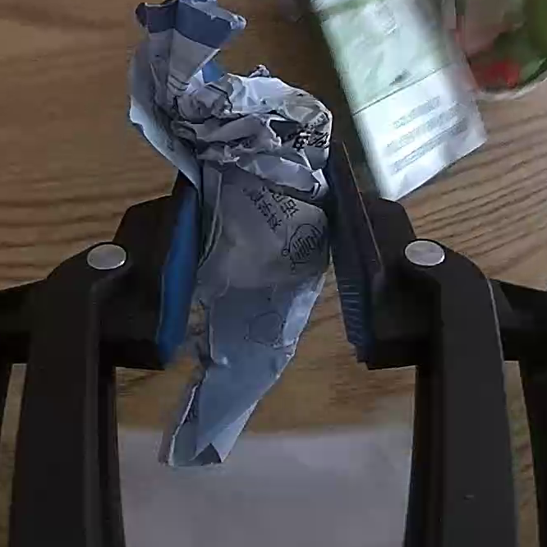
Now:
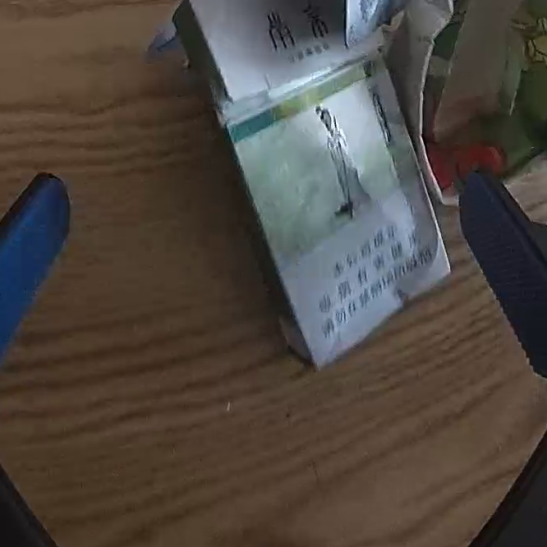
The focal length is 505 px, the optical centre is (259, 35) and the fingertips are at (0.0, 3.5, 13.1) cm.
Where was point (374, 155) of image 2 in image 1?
[419, 44]
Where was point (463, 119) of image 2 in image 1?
[487, 41]
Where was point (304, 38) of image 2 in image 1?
out of view
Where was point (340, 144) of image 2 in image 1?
[396, 32]
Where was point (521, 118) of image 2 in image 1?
[529, 39]
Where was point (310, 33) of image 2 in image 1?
out of view
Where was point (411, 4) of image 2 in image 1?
out of view
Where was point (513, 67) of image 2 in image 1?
out of view
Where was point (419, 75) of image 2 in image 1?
out of view
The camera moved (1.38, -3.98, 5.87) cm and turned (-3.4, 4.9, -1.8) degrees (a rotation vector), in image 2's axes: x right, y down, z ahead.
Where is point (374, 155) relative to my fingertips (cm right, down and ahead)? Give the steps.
In image 1: (419, 44)
Lens distortion: small
Corrected for the turn = (419, 44) rotated by (3.4, -4.9, 1.8) degrees = (373, 18)
Disparity in y = 18 - 155 = -137 px
Pixels from centre = 18 - 35 = -17 px
Depth = (focal length · move down - pixels from centre · move ahead) / disparity = (505 · (-3.98) - (-17) · 5.87) / (-137) = (-2009.9 - (-99.79)) / (-137) = -1910.11 / (-137) = 13.9 cm
Right of the camera ≈ 3.3 cm
Down from the camera ≈ 3.4 cm
From the fingertips = (right, down, depth) - fingertips = (3.3, 3.4, 13.9) - (0.0, 3.5, 13.1) = (3.3, -0.1, 0.8) cm
If I closed now, would that point be between the fingertips? maybe
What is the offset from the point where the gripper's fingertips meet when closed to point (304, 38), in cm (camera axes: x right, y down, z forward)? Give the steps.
In image 1: out of view, so can't triangulate
Depth ≈ 12.5 cm
Right of the camera = (x - centre x) · depth / focal length = (304 - 259) · 12.5 / 505 = 1.1 cm
Down from the camera = (y - centre y) · depth / focal length = (38 - 35) · 12.5 / 505 = 0.1 cm
From the fingertips = (right, down, depth) - fingertips = (1.1, 0.1, 12.5) - (0.0, 3.5, 13.1) = (1.1, -3.4, -0.6) cm
If I closed now, would that point be between the fingertips? no
